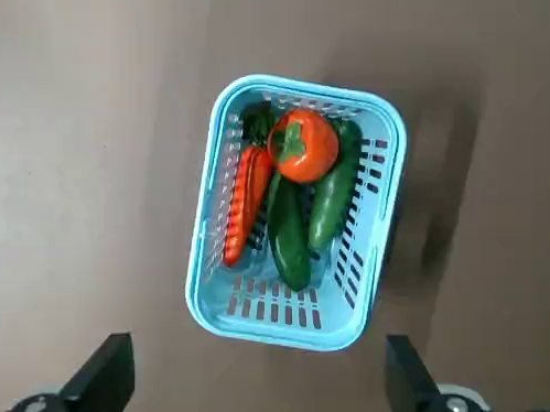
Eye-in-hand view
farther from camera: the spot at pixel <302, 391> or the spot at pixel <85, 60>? The spot at pixel <302, 391>
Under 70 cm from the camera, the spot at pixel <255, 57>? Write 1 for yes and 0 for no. 1
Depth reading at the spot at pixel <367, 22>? Approximately 54.7 cm
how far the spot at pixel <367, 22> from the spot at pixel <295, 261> Approximately 32.7 cm
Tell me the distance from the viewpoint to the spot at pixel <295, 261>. Approximately 56.0 cm
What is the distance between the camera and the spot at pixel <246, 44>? Approximately 55.3 cm
